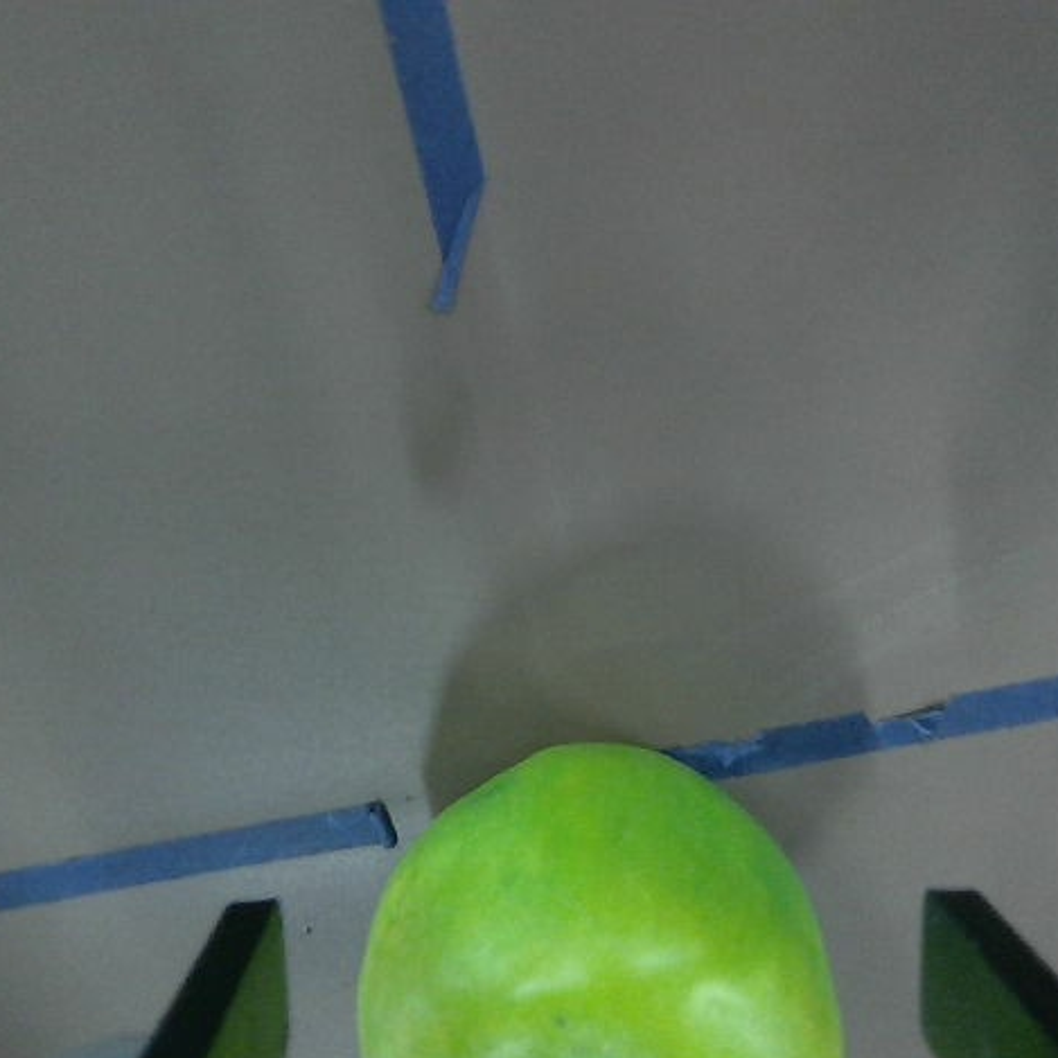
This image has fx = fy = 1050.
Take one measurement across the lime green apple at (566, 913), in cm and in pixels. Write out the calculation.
Physical size ~ 7.2 cm
Edges: (377, 913), (813, 913)
Apparent size = 813 - 377 = 436 px
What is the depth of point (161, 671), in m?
0.203
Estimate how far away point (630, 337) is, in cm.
17.6
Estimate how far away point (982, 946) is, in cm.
12.7
